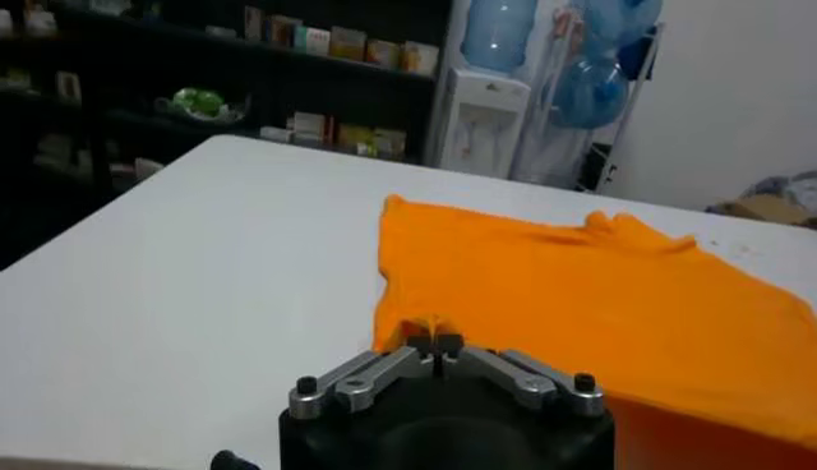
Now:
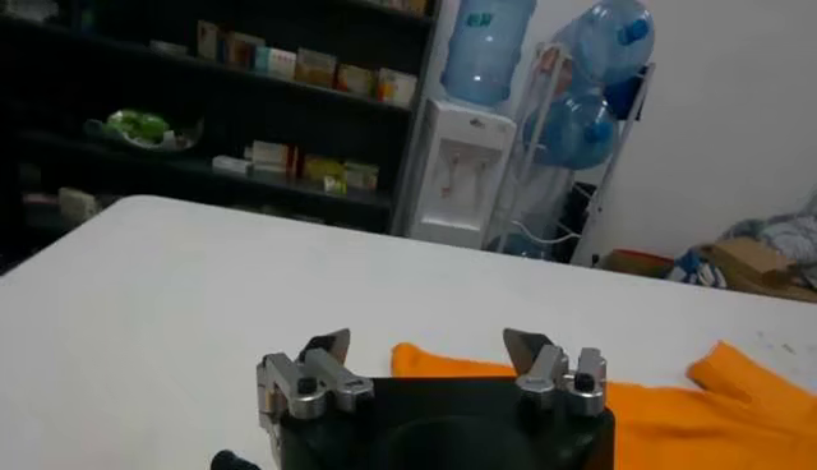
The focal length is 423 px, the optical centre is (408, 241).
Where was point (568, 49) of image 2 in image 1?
[580, 13]
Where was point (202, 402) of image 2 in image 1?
[277, 232]
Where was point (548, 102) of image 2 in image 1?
[561, 66]
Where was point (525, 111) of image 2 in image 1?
[542, 76]
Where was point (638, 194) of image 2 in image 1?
[657, 154]
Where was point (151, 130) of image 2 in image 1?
[208, 105]
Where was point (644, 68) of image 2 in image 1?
[653, 28]
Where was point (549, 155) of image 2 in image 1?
[563, 115]
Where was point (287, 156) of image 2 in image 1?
[324, 125]
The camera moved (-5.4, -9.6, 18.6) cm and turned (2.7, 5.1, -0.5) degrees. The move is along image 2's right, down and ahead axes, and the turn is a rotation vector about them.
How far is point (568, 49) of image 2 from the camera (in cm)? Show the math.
Same point in image 1: (580, 13)
Lens distortion: small
Corrected for the turn = (580, 13) rotated by (-2.7, -5.1, 0.5) degrees = (536, 46)
Disparity in x = 536 − 568 = -32 px
Pixels from centre = 536 − 408 = 128 px
Depth = (focal length × move right − pixels from centre × move ahead) / disparity = (423 × (-5.4) − 128 × 18.6) / (-32) = (-2284.2 − 2380.8) / (-32) = -4665 / (-32) = 145.8 cm
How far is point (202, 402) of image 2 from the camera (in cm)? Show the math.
Same point in image 1: (277, 232)
Lens distortion: small
Corrected for the turn = (277, 232) rotated by (-2.7, -5.1, 0.5) degrees = (234, 251)
Disparity in y = 251 − 402 = -151 px
Pixels from centre = 251 − 241 = 10 px
Depth = (focal length × move down − pixels from centre × move ahead) / disparity = (423 × (-9.6) − 10 × 18.6) / (-151) = (-4060.8 − 186) / (-151) = -4246.8 / (-151) = 28.1 cm
